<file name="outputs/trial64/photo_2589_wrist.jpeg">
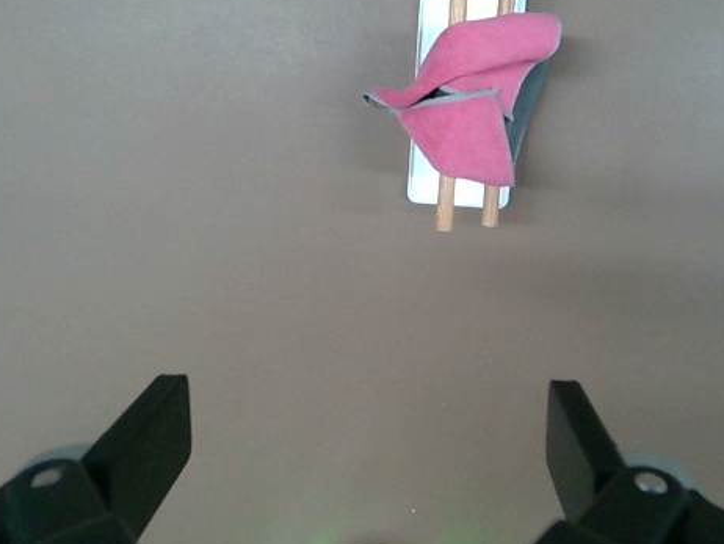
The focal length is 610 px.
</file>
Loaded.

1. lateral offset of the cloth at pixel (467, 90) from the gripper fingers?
0.058 m right
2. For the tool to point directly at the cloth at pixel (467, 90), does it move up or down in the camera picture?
up
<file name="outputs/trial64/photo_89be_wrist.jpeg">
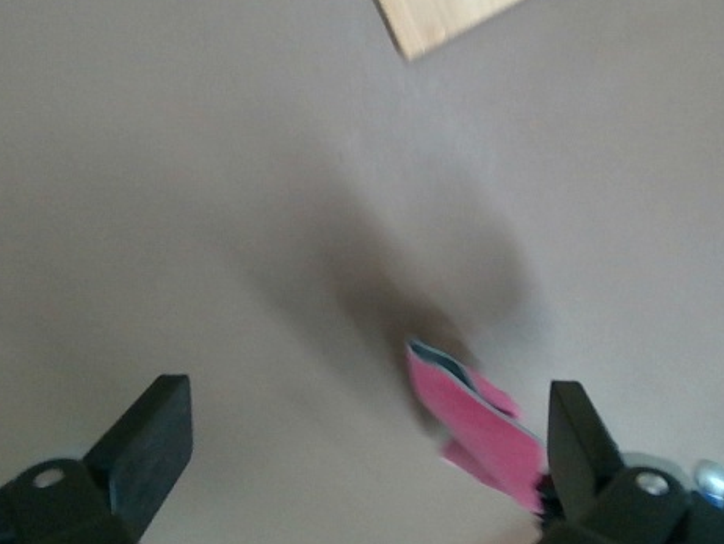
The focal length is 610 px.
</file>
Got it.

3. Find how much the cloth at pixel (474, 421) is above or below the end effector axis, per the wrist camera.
0.193 m down
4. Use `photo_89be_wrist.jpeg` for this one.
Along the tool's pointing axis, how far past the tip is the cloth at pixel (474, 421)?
0.384 m
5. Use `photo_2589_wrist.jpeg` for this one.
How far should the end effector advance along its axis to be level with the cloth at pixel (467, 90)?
0.350 m
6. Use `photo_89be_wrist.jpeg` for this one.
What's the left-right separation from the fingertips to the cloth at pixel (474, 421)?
0.070 m right
